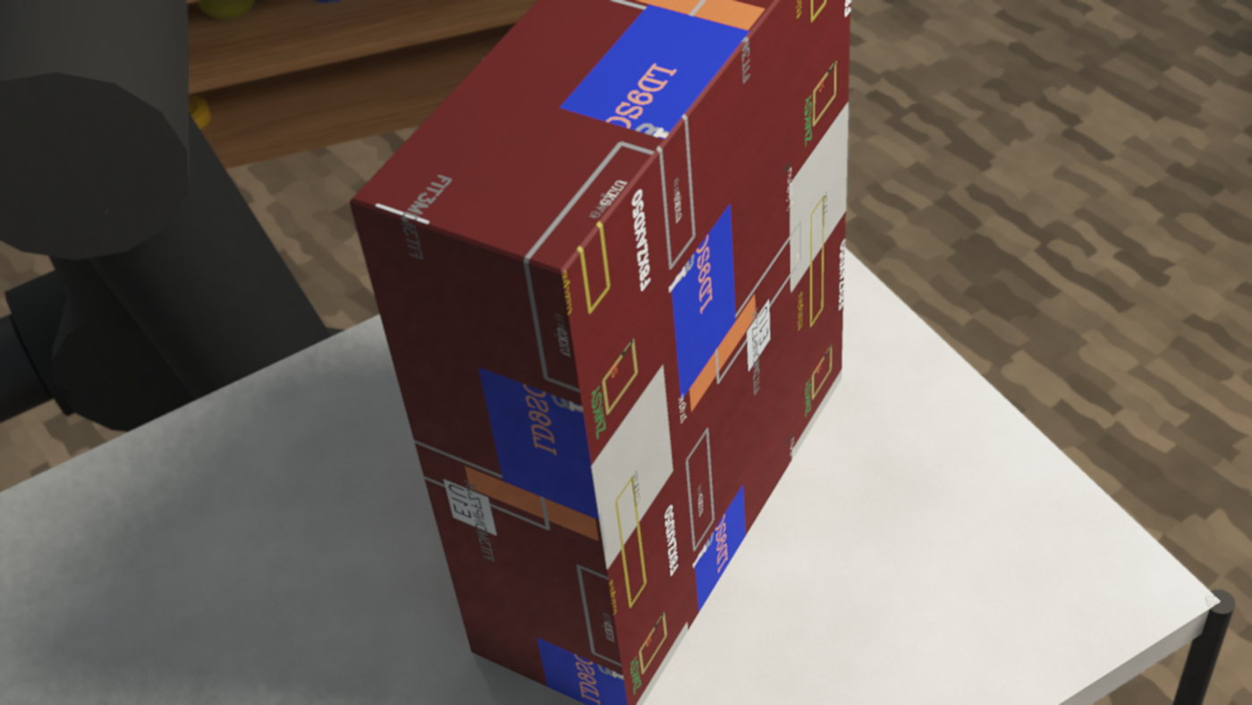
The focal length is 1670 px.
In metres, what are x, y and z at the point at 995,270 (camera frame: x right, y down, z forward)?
(0.450, -0.100, 2.030)

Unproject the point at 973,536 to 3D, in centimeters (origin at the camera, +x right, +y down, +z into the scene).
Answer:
(11.6, 6.1, 55.8)

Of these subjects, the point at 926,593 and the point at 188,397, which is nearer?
the point at 926,593

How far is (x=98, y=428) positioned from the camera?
1.973 m

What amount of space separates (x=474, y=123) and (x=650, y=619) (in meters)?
0.171

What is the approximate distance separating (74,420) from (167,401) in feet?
3.585

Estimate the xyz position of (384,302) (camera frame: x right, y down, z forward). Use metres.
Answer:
(-0.061, -0.012, 0.420)

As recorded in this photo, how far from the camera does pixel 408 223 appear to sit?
1.281ft

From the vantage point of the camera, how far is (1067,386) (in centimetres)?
189.7

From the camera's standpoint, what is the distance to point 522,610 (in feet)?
1.645

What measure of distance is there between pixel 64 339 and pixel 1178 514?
1.245 m

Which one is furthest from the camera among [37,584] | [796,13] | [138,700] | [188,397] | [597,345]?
[188,397]

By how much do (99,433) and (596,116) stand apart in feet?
5.514

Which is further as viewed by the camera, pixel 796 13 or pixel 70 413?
pixel 70 413

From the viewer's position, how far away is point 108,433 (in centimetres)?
196.6

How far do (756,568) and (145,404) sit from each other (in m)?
0.521

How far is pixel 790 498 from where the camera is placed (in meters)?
0.574

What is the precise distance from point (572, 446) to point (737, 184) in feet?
0.286

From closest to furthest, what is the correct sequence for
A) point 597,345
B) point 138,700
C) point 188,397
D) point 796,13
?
1. point 597,345
2. point 796,13
3. point 138,700
4. point 188,397

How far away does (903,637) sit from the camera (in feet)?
1.750

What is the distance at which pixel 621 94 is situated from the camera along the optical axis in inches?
16.33

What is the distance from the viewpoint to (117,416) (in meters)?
0.967

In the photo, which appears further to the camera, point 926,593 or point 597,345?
point 926,593
